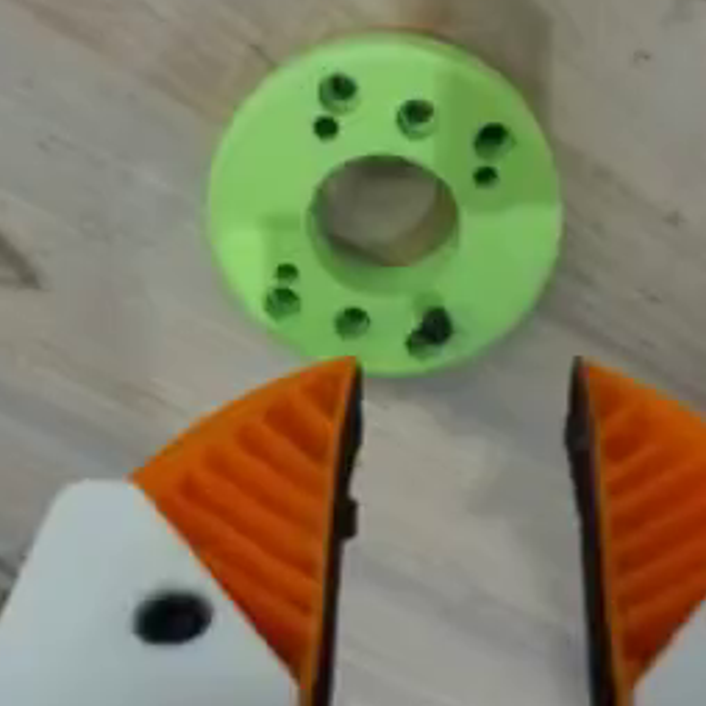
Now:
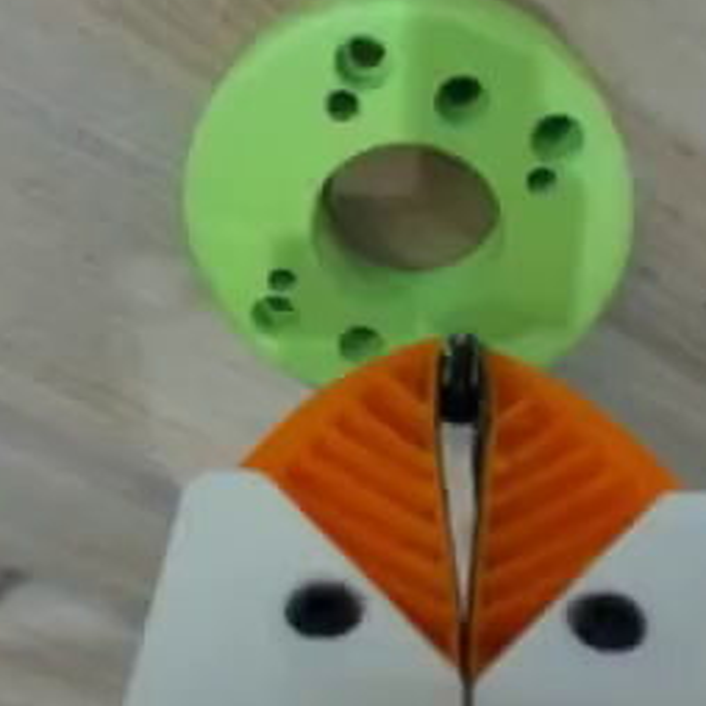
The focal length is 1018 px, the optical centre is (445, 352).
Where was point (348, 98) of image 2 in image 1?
[331, 122]
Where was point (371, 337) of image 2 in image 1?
[361, 318]
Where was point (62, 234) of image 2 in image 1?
[108, 258]
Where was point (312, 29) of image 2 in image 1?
[307, 80]
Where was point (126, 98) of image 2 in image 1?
[161, 146]
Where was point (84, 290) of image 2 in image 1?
[124, 305]
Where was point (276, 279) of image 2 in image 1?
[282, 272]
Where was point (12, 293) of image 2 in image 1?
[65, 309]
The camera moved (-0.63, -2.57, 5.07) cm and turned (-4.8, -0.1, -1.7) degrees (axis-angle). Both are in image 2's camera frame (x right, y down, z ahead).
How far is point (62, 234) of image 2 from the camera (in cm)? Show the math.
Same point in image 1: (108, 258)
Lens distortion: small
With the camera's turn undone = (108, 258) rotated by (4.8, 0.1, 1.7) degrees = (110, 161)
Shift in y = 161 − 234 = -73 px
Pixels from centre = 161 − 352 = -191 px
Depth = (focal length × move down − pixels from centre × move ahead) ÷ shift = (1018 × (-2.57) − (-191) × 5.07) ÷ (-73) = (-2616.26 − (-968.37)) ÷ (-73) = -1647.89 ÷ (-73) = 22.6 cm
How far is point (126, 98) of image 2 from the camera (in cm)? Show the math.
Same point in image 1: (161, 146)
Lens distortion: small
With the camera's turn undone = (161, 146) rotated by (4.8, 0.1, 1.7) degrees = (165, 47)
Shift in y = 47 − 98 = -51 px
Pixels from centre = 47 − 352 = -305 px
Depth = (focal length × move down − pixels from centre × move ahead) ÷ shift = (1018 × (-2.57) − (-305) × 5.07) ÷ (-51) = (-2616.26 − (-1546.35)) ÷ (-51) = -1069.91 ÷ (-51) = 21.0 cm
